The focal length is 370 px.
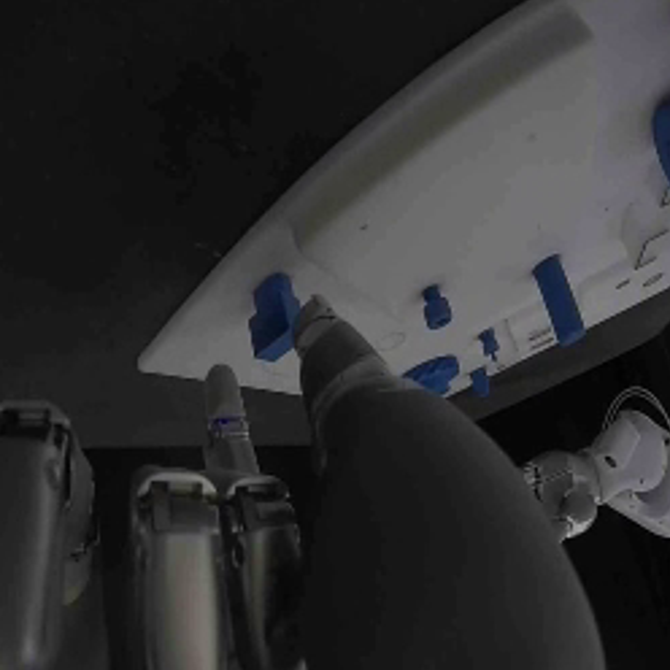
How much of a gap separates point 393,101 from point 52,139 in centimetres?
9.9

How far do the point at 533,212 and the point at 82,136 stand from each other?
162mm

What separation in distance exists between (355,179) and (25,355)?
0.162 m

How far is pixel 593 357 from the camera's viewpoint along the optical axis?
1.879 feet

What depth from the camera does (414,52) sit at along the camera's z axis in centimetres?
9.8

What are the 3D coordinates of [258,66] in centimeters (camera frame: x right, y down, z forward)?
(-1.9, -5.9, 9.0)

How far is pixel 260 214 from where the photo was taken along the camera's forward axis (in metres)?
0.134

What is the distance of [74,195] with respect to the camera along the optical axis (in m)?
0.095

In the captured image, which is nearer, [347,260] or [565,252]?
[347,260]

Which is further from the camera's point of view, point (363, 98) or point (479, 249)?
point (479, 249)

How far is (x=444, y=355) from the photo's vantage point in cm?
31.8

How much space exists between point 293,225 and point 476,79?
7.1 centimetres

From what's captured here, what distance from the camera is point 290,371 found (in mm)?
244

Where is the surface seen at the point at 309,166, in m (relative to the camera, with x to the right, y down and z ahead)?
(-0.008, -0.047, 0.124)

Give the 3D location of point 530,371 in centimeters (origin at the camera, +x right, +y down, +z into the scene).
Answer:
(29.7, 3.3, 50.9)

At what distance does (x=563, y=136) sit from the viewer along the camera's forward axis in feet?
0.353

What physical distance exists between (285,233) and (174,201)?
4.2 cm

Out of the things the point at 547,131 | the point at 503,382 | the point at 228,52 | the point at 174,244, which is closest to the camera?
the point at 228,52

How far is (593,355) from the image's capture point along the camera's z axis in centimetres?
54.7

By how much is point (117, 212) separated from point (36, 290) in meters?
0.048

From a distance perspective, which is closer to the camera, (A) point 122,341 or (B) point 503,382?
(A) point 122,341

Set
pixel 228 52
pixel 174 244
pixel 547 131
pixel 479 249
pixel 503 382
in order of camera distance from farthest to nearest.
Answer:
pixel 503 382
pixel 479 249
pixel 174 244
pixel 547 131
pixel 228 52

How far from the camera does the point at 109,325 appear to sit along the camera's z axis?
0.491 feet
